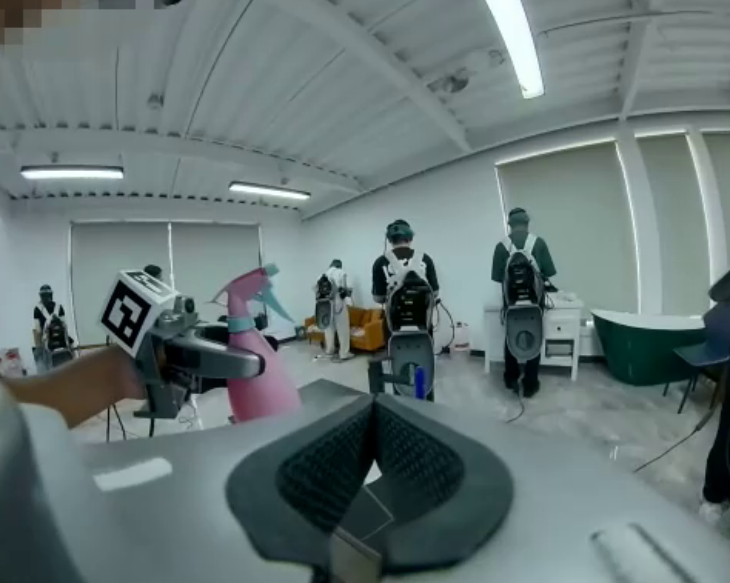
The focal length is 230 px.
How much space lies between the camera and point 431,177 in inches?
117.34

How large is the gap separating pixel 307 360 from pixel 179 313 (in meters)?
3.48

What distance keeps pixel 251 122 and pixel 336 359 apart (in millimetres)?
3165

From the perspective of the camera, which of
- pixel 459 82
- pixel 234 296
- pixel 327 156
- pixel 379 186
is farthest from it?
pixel 379 186

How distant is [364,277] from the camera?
156.49 inches

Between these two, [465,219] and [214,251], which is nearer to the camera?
[465,219]

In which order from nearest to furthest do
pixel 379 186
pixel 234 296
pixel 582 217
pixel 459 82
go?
pixel 234 296 < pixel 459 82 < pixel 582 217 < pixel 379 186

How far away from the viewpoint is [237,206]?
155.99 inches

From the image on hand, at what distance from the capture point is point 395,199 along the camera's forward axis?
3.40 metres

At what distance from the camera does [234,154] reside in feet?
7.06

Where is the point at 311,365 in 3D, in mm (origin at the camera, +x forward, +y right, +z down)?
(3277, -771, 1072)

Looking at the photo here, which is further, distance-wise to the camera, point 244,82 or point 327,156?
point 327,156

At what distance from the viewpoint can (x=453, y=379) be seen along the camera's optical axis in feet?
7.57

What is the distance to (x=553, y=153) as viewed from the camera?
78.11 inches

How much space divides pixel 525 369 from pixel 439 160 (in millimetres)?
2621

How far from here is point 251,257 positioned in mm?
4376

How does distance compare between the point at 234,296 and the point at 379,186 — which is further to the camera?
the point at 379,186

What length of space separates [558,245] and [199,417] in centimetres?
424.5

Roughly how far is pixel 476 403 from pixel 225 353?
2140 millimetres

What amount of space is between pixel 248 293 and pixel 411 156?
3.38m

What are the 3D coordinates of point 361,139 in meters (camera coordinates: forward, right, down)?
(2.412, -0.060, -1.781)

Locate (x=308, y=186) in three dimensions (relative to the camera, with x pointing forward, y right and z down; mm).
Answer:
(3674, -964, -1762)

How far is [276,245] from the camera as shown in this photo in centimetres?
457.9
